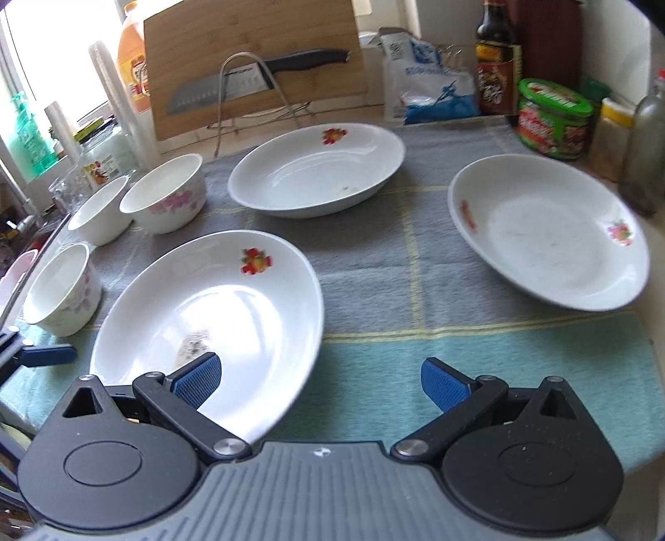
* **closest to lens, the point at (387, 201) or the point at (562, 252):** The point at (562, 252)
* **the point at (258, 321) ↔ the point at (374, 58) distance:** 0.447 metres
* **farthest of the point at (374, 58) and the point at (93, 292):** The point at (374, 58)
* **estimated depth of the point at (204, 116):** 0.399 metres
